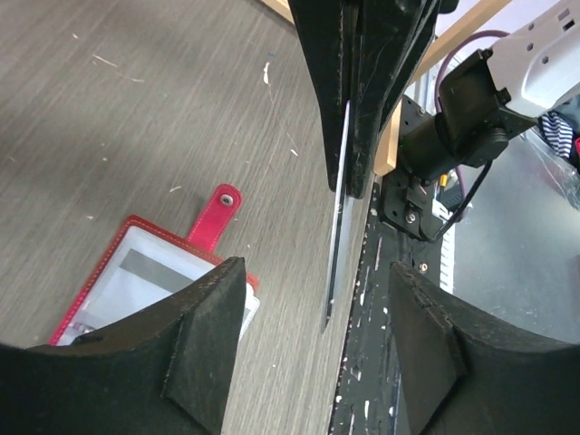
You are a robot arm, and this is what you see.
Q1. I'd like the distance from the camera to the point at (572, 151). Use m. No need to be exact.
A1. 0.74

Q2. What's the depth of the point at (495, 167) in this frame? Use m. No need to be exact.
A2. 0.58

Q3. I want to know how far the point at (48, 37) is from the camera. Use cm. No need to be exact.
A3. 30

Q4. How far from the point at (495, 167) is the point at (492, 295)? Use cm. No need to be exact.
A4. 22

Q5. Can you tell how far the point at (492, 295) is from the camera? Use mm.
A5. 453

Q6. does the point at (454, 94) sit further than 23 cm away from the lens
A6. Yes.

